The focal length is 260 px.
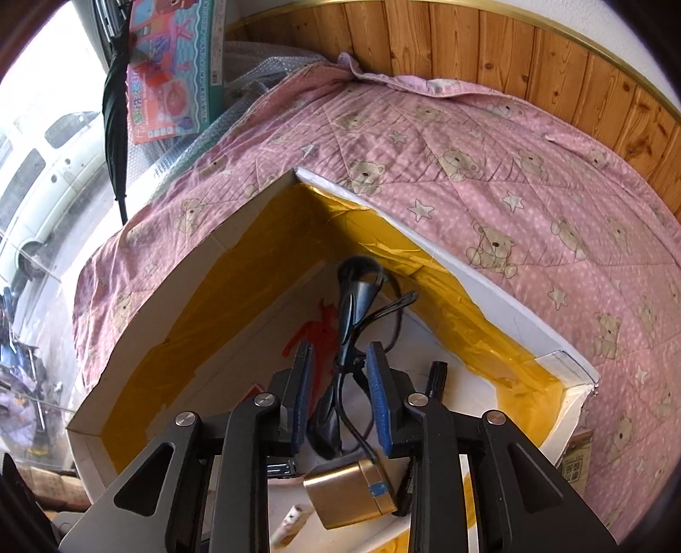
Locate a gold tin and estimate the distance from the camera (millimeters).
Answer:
(349, 493), 130 millimeters

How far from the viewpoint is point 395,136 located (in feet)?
1.053

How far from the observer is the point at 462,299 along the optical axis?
0.429 feet

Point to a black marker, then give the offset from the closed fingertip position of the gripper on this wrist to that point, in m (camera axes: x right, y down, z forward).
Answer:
(433, 378), offset (0.075, 0.039, 0.059)

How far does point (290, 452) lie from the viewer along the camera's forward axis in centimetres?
6.4

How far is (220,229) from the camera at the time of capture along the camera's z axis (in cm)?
15.4

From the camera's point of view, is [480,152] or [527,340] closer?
[527,340]

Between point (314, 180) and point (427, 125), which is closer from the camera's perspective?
point (314, 180)

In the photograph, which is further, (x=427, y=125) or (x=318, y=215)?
(x=427, y=125)

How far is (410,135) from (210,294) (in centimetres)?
32.6

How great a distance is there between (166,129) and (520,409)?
795 millimetres

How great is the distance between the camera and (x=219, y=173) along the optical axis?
35.9 centimetres

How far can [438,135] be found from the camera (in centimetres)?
31.3

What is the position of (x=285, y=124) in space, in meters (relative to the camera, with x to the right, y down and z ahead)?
(-0.092, -0.280, 0.400)

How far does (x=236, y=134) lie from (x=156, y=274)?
0.996 feet

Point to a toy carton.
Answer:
(174, 63)

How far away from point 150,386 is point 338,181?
30.3cm

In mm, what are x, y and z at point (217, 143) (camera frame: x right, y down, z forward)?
(-235, -272, 426)

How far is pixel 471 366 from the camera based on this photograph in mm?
183

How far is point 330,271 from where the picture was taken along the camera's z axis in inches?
9.88
